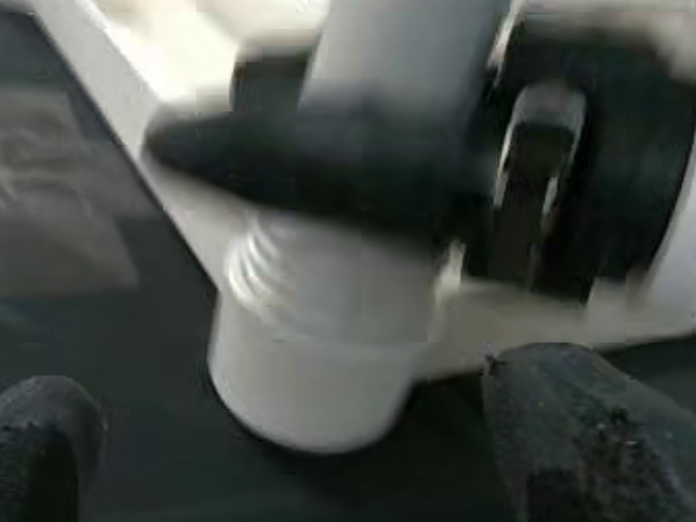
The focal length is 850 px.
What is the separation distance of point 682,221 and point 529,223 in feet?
0.082

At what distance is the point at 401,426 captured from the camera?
23.3cm

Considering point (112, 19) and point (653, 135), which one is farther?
point (112, 19)

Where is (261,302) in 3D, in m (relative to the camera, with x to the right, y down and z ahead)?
(-0.021, 0.010, 0.198)

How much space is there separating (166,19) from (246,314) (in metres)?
0.202

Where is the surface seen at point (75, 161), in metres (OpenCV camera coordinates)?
(-0.109, -0.040, 0.321)

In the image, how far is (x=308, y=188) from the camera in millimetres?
170

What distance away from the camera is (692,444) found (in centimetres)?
7.4

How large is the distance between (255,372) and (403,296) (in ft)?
0.146

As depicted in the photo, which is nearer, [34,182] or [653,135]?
[653,135]

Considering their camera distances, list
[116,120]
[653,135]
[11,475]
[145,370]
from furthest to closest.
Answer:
[116,120], [145,370], [653,135], [11,475]

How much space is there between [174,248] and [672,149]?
17.7 cm

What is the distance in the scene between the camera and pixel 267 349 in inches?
7.99

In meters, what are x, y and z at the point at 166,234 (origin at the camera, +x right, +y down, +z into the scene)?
(-0.065, -0.010, 0.291)

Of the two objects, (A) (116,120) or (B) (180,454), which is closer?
(B) (180,454)

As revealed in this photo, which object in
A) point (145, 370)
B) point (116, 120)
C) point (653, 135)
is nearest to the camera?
point (653, 135)

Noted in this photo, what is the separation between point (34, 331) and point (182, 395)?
0.052 metres

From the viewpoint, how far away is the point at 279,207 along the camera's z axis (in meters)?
0.177

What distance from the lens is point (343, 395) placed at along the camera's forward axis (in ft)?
0.683

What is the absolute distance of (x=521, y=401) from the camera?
0.299 feet

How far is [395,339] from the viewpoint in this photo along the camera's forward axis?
0.202 m

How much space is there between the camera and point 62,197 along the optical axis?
29.8 cm
